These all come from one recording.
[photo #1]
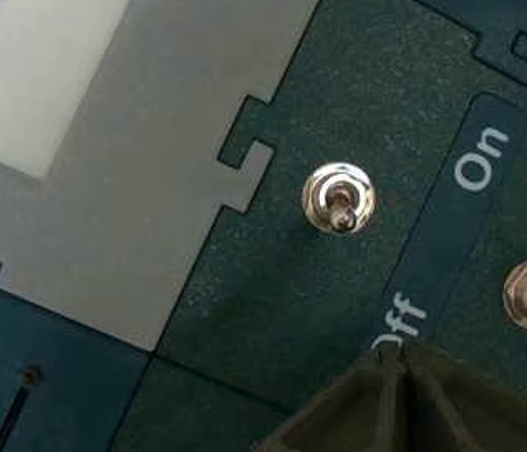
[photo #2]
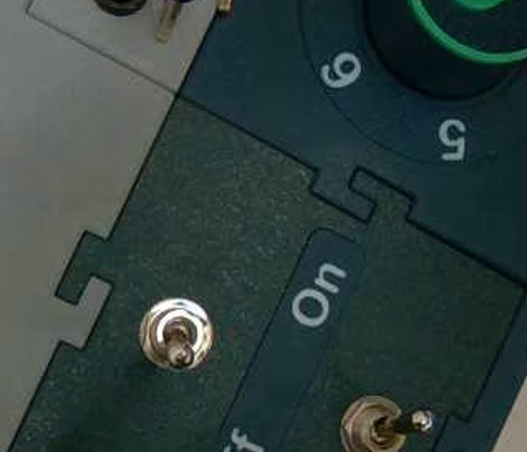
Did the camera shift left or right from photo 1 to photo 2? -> Right
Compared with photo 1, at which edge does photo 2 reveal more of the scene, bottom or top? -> Top
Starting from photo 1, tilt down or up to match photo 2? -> Up
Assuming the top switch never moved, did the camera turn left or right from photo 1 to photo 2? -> Right
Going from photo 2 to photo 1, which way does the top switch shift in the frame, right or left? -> Right
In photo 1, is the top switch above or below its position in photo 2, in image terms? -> Above
